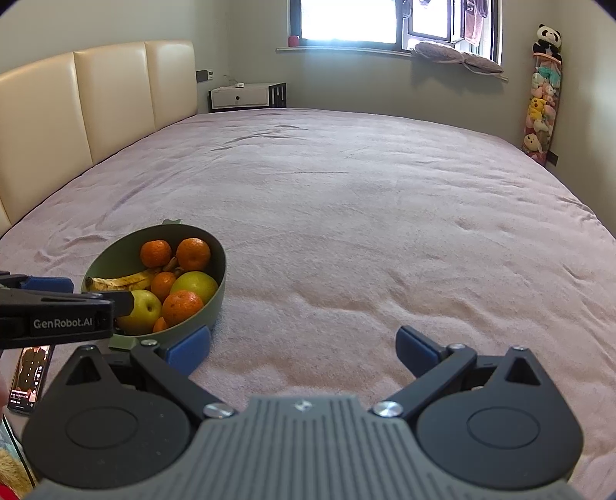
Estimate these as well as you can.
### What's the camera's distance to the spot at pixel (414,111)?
1956 millimeters or so.

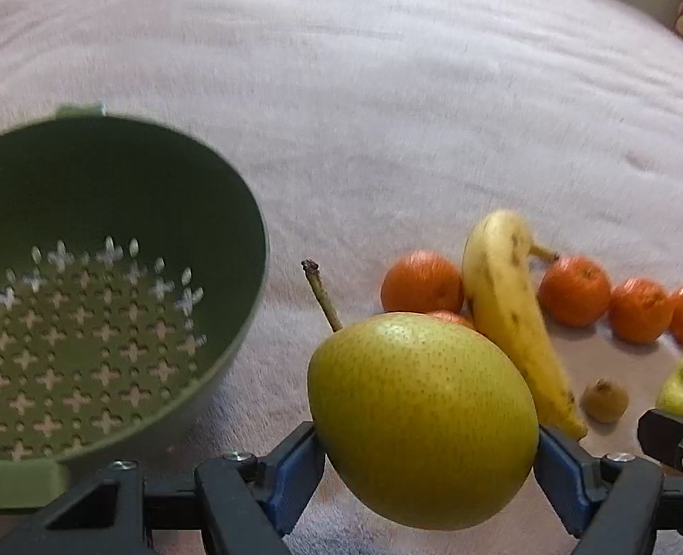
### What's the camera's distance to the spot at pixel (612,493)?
79 millimeters or so.

